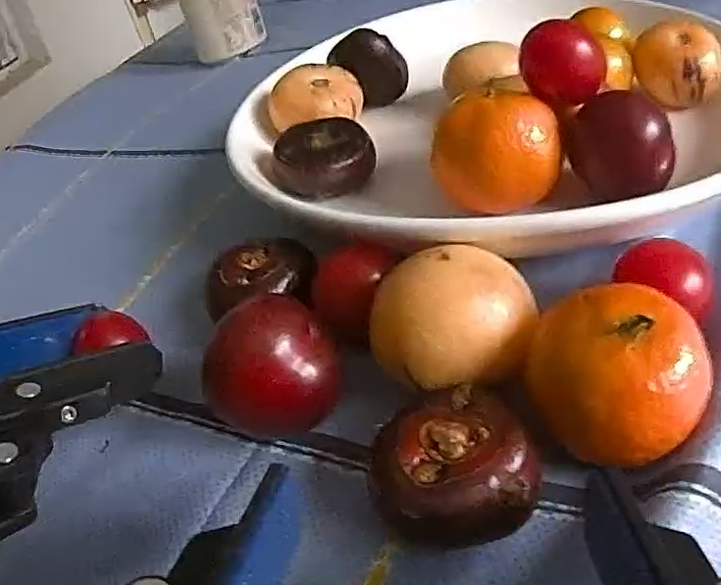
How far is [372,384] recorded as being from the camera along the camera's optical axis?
0.599 ft

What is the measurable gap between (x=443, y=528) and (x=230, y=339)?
0.075 metres

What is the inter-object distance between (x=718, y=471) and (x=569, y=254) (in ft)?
0.328

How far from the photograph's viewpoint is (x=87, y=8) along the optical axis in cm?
130.6

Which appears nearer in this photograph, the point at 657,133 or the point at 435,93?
the point at 657,133

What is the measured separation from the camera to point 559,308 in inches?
5.60

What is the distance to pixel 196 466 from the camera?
0.581 ft

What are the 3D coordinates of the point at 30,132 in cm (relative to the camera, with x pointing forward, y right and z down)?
(50.1, -31.8, -15.4)

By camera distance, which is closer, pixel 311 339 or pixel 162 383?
pixel 311 339

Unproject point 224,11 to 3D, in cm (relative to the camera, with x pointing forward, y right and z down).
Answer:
(46.9, -12.2, -24.0)

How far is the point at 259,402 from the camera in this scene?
0.514ft

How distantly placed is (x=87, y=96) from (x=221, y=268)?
437 millimetres

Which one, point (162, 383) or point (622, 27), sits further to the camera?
point (622, 27)

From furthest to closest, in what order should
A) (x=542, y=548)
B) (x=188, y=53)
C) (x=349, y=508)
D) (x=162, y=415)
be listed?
(x=188, y=53), (x=162, y=415), (x=349, y=508), (x=542, y=548)

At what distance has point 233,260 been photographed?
0.692 feet

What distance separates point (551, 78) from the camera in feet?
0.623

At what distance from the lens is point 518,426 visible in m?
0.136

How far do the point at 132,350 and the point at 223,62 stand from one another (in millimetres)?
402

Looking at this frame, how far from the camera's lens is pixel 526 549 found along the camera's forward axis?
130 mm

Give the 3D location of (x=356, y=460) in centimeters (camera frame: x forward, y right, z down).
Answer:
(16.4, -0.2, 4.7)

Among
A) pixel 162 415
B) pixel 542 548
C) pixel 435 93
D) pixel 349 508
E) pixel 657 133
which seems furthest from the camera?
pixel 435 93

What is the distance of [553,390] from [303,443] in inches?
3.02

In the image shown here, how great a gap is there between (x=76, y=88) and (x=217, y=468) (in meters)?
1.465
